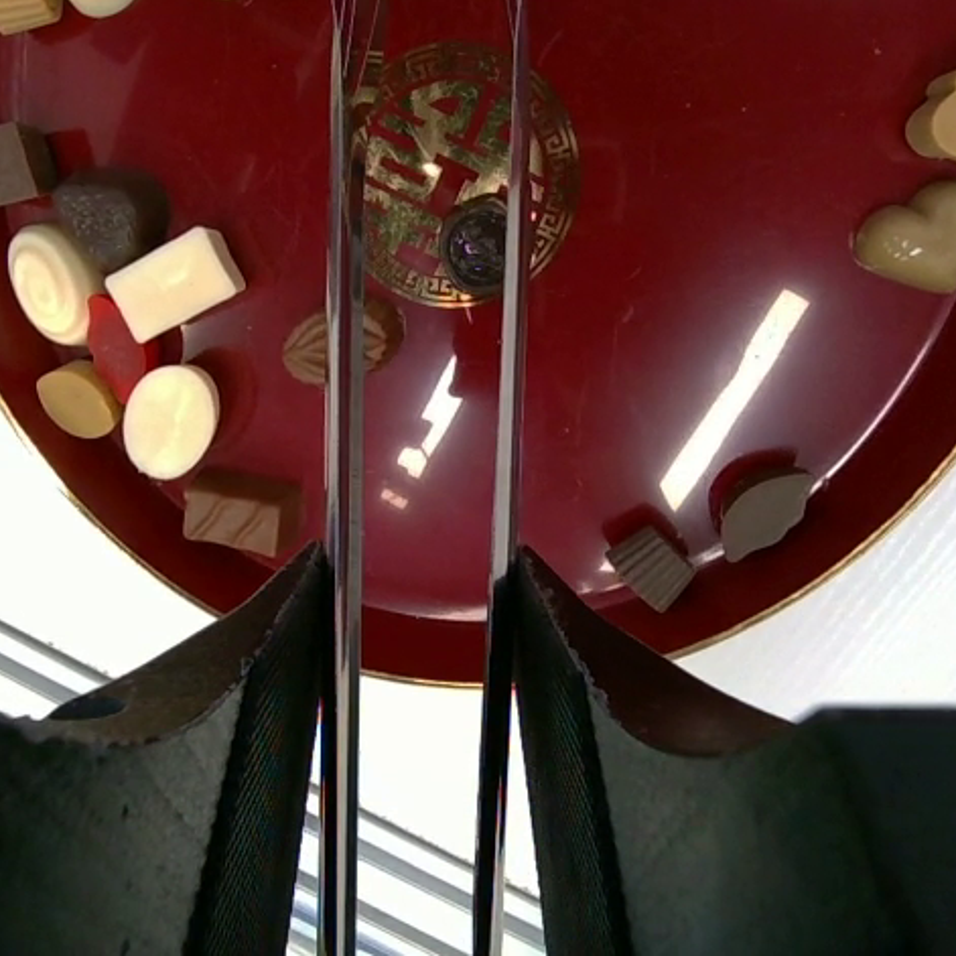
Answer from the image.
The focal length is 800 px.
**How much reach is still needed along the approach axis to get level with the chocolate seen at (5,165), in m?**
~0.13 metres.

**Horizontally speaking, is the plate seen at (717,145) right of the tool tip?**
Yes.

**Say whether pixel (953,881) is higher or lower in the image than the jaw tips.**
Lower.

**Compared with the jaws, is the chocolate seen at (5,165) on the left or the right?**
Left.

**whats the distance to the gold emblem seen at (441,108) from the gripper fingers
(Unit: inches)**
~5 inches.

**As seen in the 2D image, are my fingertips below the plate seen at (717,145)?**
Yes.

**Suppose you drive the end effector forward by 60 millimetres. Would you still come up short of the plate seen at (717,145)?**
Yes.

